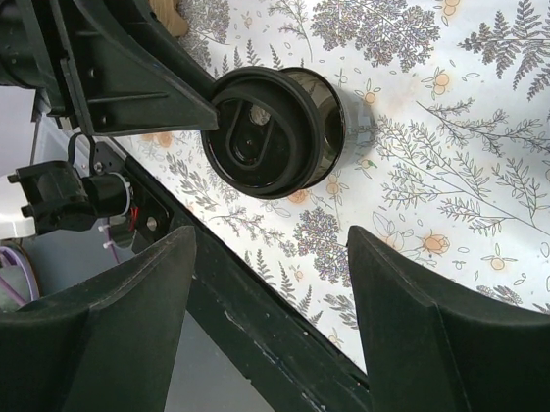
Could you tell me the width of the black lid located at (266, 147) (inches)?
2.8
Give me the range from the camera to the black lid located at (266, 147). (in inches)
9.5
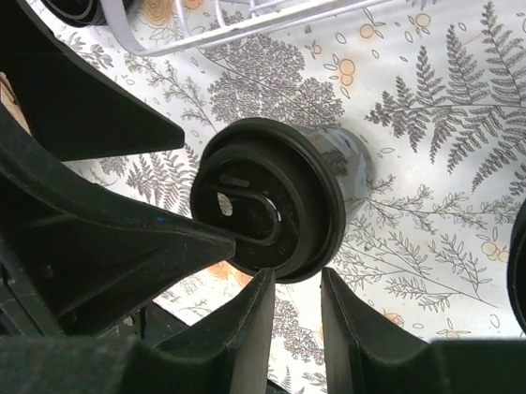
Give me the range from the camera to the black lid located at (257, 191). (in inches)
7.0
